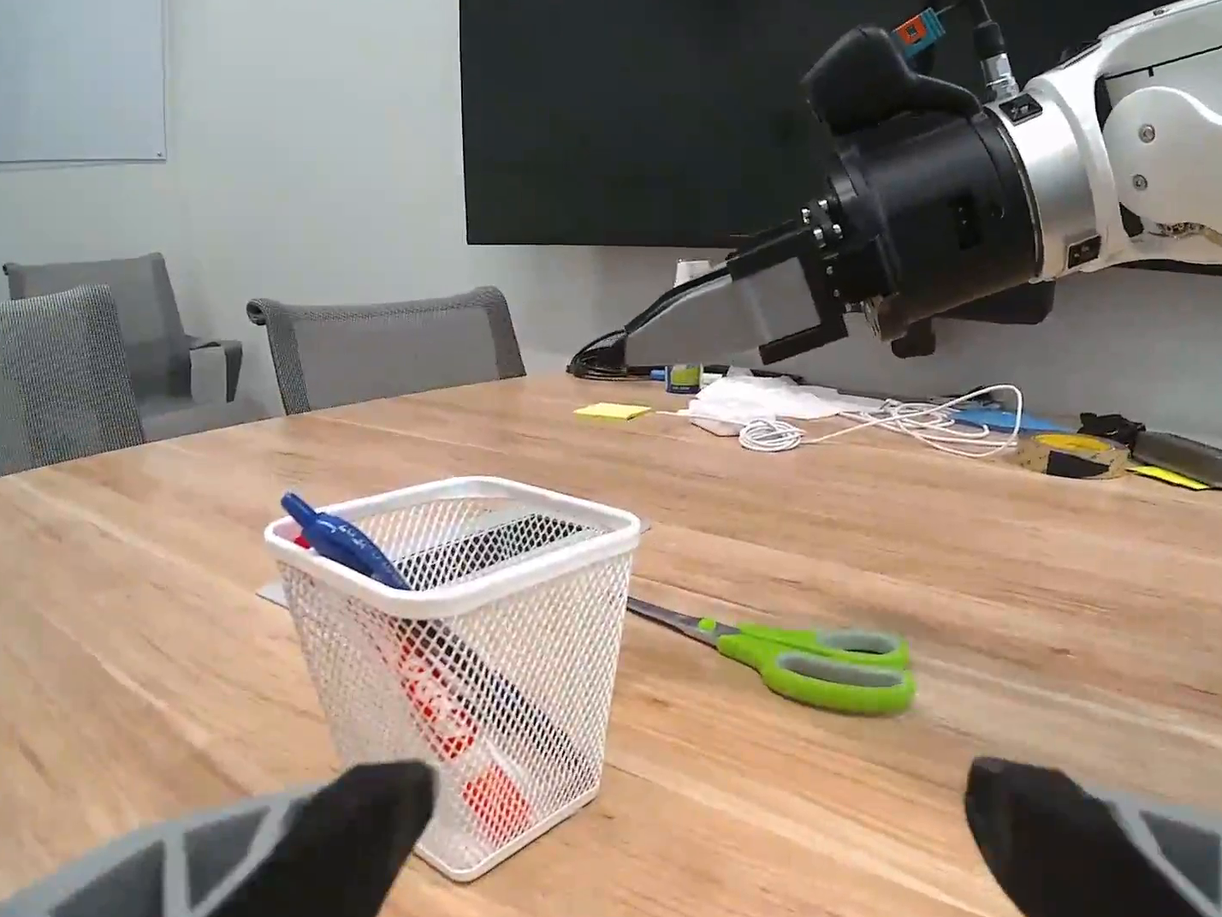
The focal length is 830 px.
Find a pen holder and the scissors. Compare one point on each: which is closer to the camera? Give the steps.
Pen holder: at (474, 673), depth ≈ 23.8 cm
Scissors: at (854, 673), depth ≈ 39.0 cm
Depths: 23.8 < 39.0
Answer: pen holder
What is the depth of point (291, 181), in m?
1.893
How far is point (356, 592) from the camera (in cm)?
22.6
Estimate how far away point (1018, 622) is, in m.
0.479
